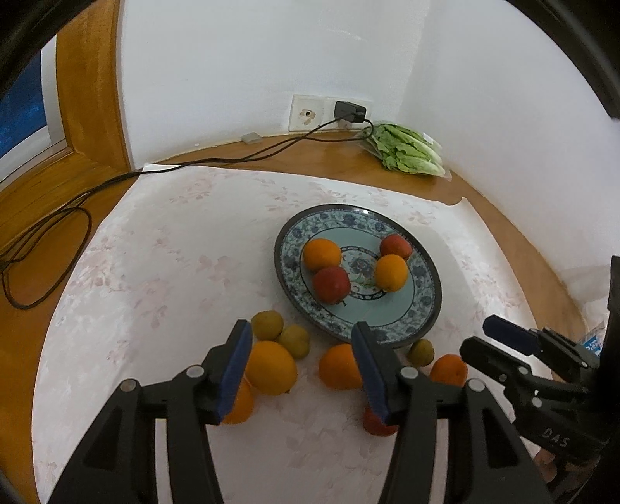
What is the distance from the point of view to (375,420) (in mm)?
125

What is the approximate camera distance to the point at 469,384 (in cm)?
6.1

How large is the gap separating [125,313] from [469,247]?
45.3cm

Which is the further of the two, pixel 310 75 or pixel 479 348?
pixel 310 75

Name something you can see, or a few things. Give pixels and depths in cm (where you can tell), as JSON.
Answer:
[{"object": "blue patterned plate", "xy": [422, 287], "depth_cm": 22.9}, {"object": "black cable", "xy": [87, 221]}]

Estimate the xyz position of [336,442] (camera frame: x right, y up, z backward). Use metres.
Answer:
(0.026, -0.126, -0.134)

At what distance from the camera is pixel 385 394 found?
2.68 inches

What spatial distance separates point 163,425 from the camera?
0.12 m

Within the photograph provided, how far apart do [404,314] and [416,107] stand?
0.69 metres

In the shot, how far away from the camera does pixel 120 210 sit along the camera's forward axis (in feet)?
0.79

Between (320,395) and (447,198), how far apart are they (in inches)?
18.34

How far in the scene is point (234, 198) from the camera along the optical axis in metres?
0.29

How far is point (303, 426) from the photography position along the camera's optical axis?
139mm

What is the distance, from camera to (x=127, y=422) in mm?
45

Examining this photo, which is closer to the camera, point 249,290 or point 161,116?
point 249,290

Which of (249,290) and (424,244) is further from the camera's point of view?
(424,244)

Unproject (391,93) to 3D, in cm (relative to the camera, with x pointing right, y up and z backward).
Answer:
(27.0, 51.2, -53.4)

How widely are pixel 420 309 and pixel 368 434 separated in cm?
12.8
